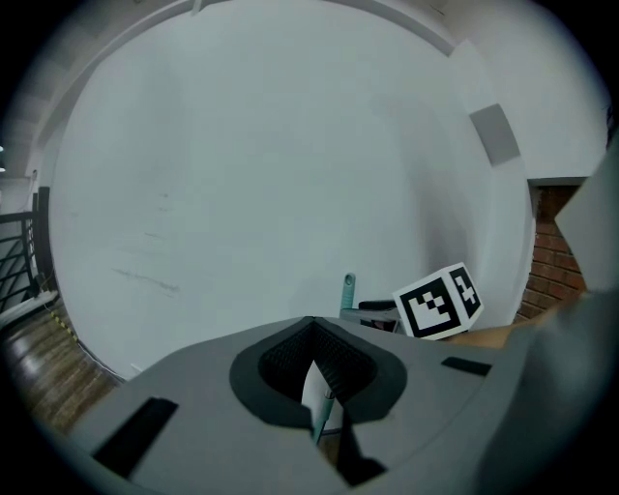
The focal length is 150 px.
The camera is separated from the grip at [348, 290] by 11.9 inches.
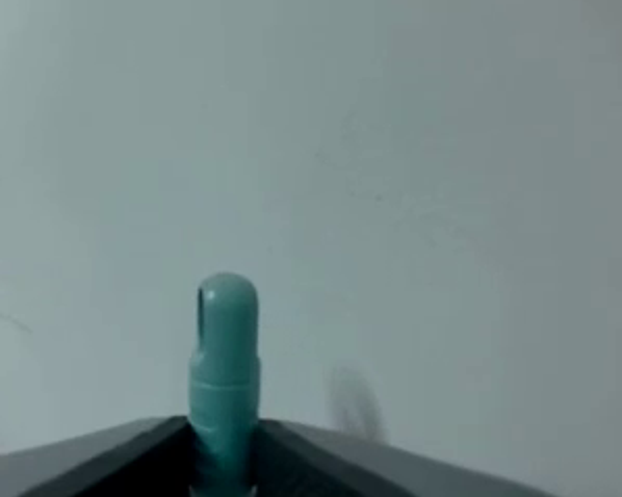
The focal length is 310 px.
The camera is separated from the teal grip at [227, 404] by 3.5 inches.
